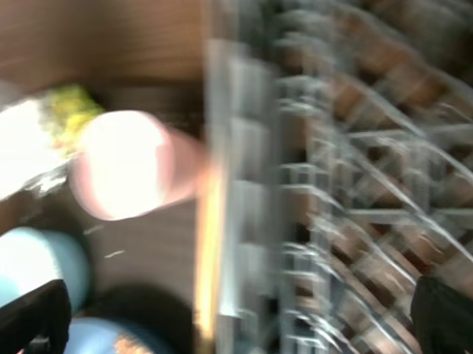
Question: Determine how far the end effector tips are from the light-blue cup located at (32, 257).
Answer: Something like 36.8 centimeters.

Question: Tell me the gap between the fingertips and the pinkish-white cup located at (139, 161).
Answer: Around 16.5 centimeters, I'd say.

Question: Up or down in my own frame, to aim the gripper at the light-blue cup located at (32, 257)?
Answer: Move down.

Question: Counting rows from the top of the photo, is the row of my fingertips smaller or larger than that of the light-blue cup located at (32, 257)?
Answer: The row number is larger for the fingertips.

